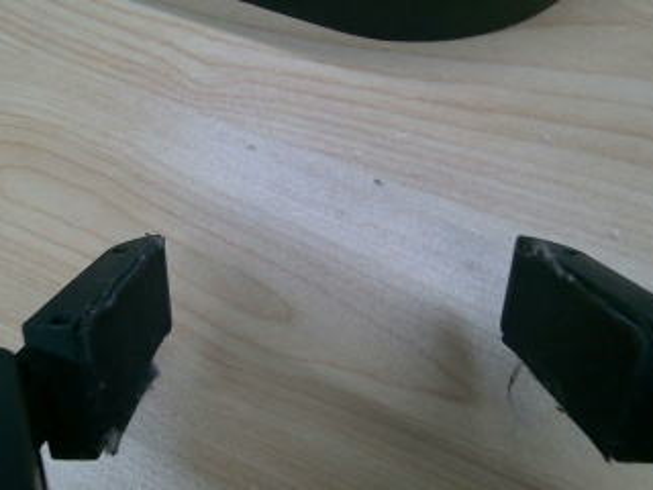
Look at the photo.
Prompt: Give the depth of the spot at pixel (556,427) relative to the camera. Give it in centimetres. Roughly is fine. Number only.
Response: 11

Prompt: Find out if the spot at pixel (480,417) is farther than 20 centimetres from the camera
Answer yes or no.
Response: no

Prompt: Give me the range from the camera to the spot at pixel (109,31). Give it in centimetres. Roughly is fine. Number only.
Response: 15

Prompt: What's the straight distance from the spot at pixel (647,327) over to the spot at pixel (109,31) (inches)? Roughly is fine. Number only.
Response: 7

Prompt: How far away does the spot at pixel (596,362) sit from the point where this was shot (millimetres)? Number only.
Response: 73

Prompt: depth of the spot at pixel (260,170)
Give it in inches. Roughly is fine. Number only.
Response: 5

